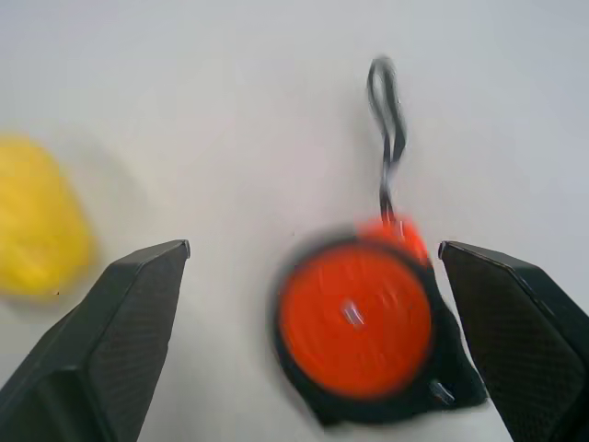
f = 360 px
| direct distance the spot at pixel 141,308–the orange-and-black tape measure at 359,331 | 0.056 m |
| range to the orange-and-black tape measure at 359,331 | 0.097 m |
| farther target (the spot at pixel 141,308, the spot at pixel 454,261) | the spot at pixel 454,261 |
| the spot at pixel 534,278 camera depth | 0.069 m |
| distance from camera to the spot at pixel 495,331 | 0.076 m |
